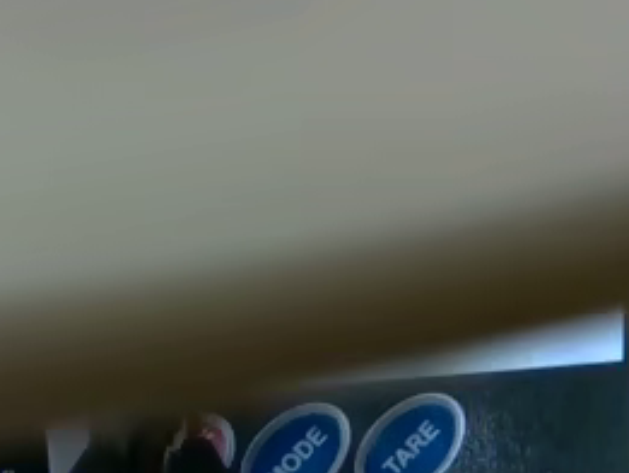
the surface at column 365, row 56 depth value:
11 cm
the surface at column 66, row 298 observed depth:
9 cm
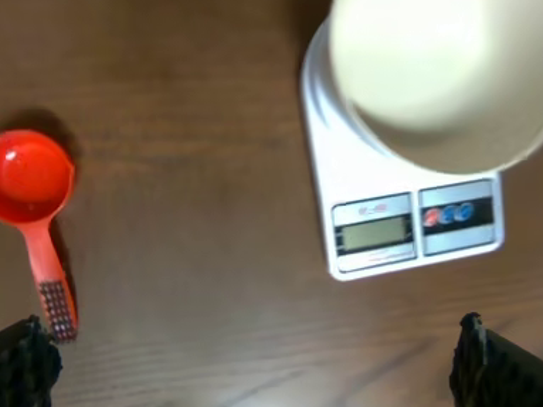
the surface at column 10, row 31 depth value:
34 cm
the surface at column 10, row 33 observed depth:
34 cm
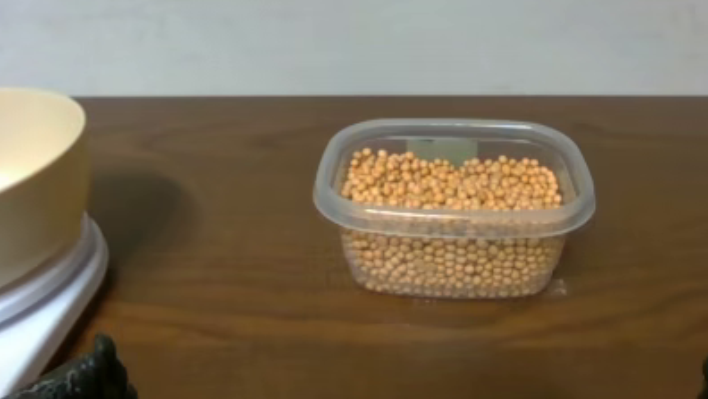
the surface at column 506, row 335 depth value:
32 cm
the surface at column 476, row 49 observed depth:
58 cm
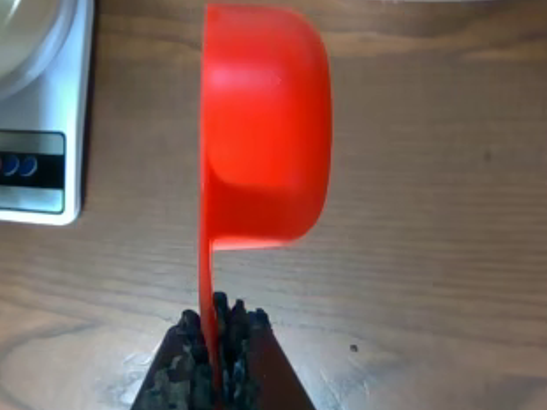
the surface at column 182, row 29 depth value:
37 cm
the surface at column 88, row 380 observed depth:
38 cm
